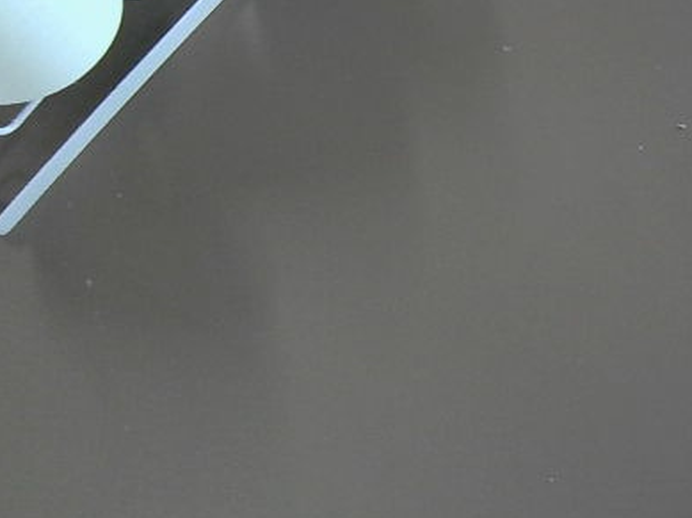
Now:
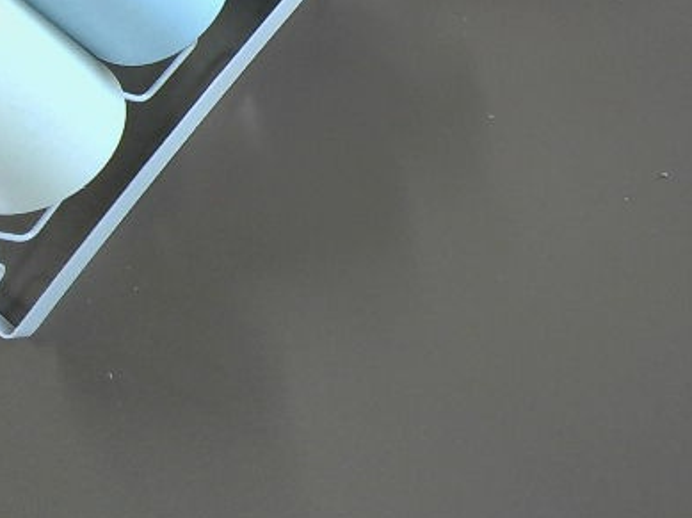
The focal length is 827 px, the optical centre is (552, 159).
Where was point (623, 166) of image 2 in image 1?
[639, 112]
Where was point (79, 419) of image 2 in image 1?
[52, 325]
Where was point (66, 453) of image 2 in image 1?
[37, 358]
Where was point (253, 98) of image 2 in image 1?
[255, 6]
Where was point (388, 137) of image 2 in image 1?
[396, 60]
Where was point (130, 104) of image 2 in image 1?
out of view
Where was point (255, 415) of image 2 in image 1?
[237, 336]
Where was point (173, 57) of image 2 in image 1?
out of view
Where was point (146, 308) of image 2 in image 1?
[129, 217]
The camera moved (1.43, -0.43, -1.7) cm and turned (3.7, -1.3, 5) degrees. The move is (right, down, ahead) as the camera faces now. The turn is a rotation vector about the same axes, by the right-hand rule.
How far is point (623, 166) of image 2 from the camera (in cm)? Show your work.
In image 1: (639, 112)
Lens distortion: small
With the camera's turn undone = (639, 112) rotated by (-3.7, 1.3, -5) degrees = (656, 157)
Disparity in x = 656 - 623 = 33 px
Pixels from centre = 656 - 552 = 104 px
Depth = (focal length × move right - pixels from centre × move ahead) / disparity = (827 × 1.43 - 104 × (-1.7)) / 33 = (1182.61 - (-176.8)) / 33 = 1359.41 / 33 = 41.2 cm
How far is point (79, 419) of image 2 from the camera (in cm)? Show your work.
In image 1: (52, 325)
Lens distortion: small
With the camera's turn undone = (52, 325) rotated by (-3.7, 1.3, -5) degrees = (88, 421)
Disparity in x = 88 - 79 = 9 px, too small to triangulate
Depth ≈ 39.9 cm
